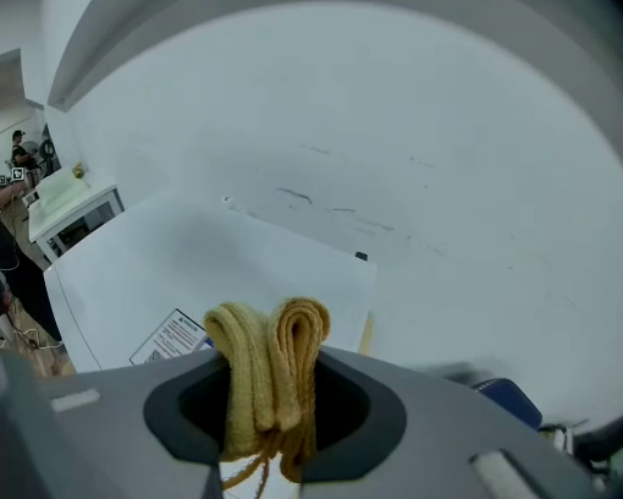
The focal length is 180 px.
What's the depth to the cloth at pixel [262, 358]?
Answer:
0.073m.
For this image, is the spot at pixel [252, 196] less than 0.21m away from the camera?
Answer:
No.
